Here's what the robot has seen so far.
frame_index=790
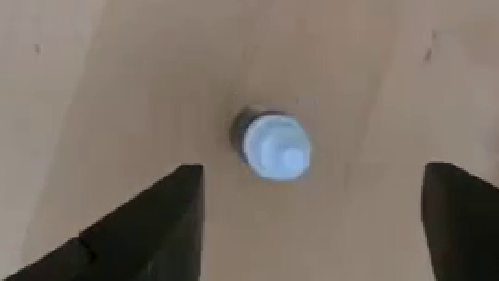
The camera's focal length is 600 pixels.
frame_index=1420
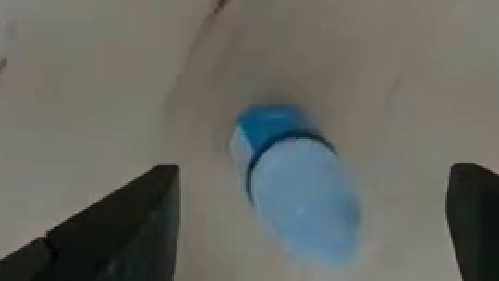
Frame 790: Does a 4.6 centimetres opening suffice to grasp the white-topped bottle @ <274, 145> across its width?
yes
